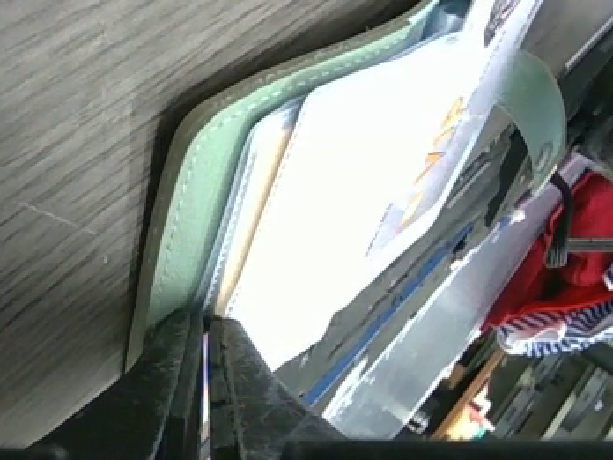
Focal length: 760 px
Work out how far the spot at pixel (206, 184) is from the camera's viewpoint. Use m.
0.119
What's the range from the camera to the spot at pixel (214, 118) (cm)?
11.0
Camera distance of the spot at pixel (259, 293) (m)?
0.163
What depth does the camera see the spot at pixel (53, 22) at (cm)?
7.7
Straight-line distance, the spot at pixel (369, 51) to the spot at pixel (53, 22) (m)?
0.077
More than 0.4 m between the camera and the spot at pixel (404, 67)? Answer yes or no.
no
